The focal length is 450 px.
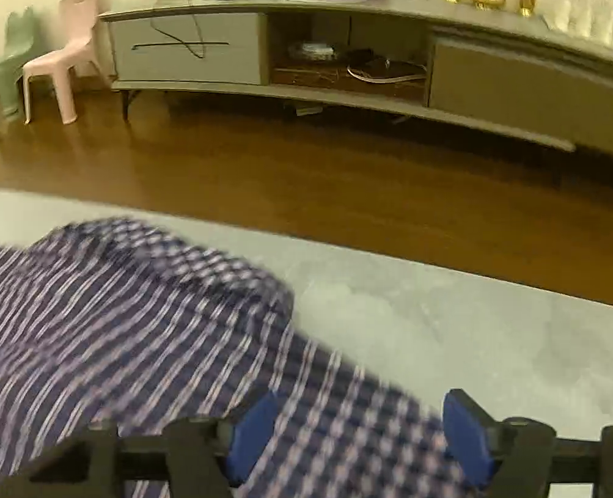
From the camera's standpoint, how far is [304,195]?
1.261m

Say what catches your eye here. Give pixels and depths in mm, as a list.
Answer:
- wooden floor [356, 172]: 1344 mm

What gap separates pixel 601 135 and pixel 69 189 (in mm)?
1650

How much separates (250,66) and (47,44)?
1.474 metres

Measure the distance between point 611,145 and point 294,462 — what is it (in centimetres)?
129.1

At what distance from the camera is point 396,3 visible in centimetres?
120.9

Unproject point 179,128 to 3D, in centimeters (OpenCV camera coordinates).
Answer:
(-48.1, -45.9, 164.8)

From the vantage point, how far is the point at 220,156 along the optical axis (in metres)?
1.458

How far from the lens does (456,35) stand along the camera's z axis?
1112 millimetres

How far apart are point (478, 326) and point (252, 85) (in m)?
1.316

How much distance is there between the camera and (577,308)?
0.254 meters

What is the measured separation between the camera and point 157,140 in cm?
160.0

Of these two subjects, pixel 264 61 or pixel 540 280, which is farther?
pixel 264 61

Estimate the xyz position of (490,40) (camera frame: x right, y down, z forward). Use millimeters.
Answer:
(478, -582, 1082)

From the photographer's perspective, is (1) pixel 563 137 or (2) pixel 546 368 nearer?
(2) pixel 546 368

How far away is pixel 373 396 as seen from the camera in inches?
8.54

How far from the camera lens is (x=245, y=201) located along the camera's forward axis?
1250mm

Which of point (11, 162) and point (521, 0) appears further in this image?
point (11, 162)
